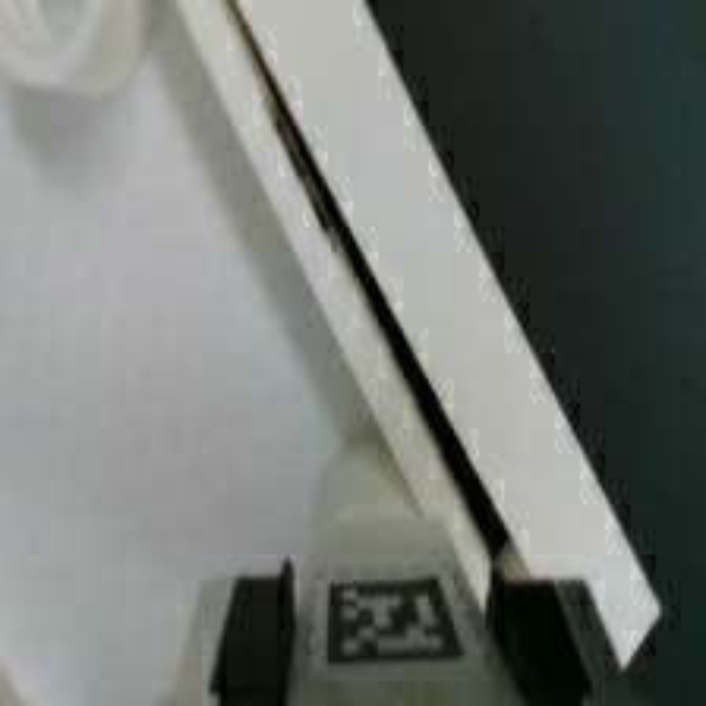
**Question:** the camera and point (x=638, y=146) less than 90 millimeters apart?
**Answer:** No

**Question:** Camera distance of point (x=45, y=96)?
**Answer:** 131 millimeters

**Question:** I need to know which is nearer the camera, point (x=275, y=326) or point (x=345, y=83).
**Answer:** Point (x=345, y=83)

**Question:** What's the distance from my viewpoint to point (x=559, y=549)?
**Answer:** 119 millimeters

